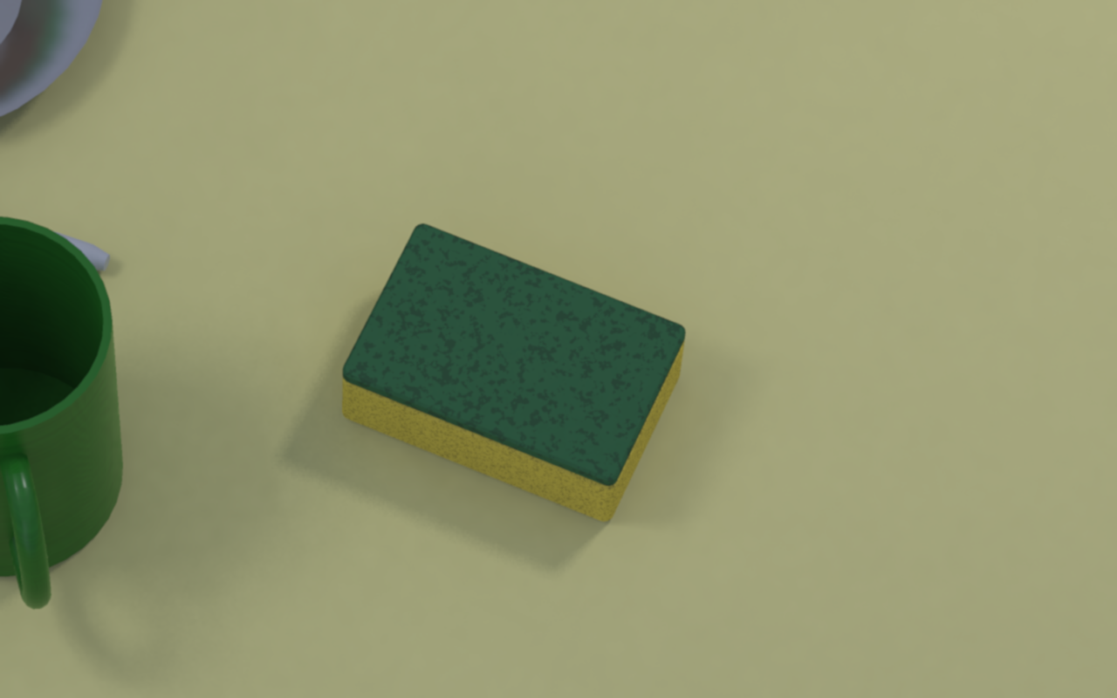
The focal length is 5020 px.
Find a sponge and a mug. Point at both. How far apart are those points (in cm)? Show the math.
Sponge: pixel (512, 372), depth ≈ 179.1 cm
Mug: pixel (37, 372), depth ≈ 181.6 cm
Gap across the image ≈ 17.2 cm
Depth gap = 181.6 - 179.1 = 2.5 cm
Straight-line distance = √(gap across the image² + depth gap²) = √(17.2² + 2.5²) = 17.4 cm
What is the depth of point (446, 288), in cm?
180.7
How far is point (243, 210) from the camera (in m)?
1.86
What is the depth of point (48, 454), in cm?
171.1
